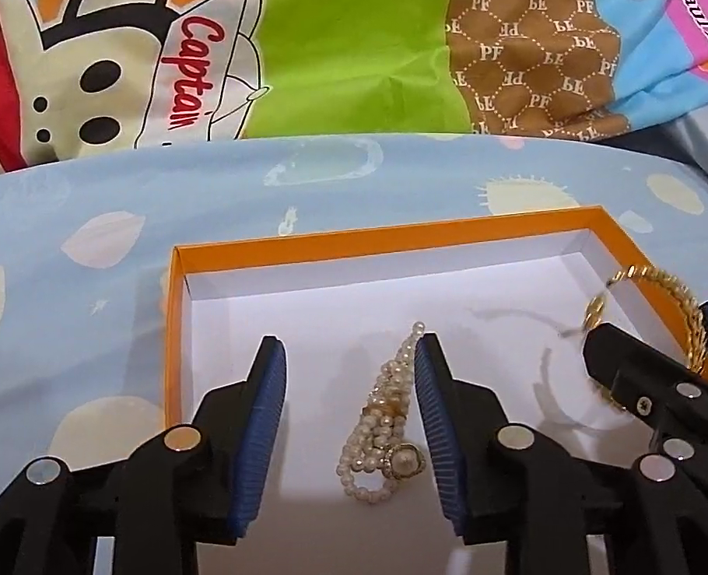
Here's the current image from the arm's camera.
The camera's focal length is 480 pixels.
Locate the orange box and estimate the distance from the camera (centimetres).
Answer: 173,332, 16 cm
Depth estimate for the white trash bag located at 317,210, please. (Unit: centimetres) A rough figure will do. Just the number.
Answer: Not in this picture
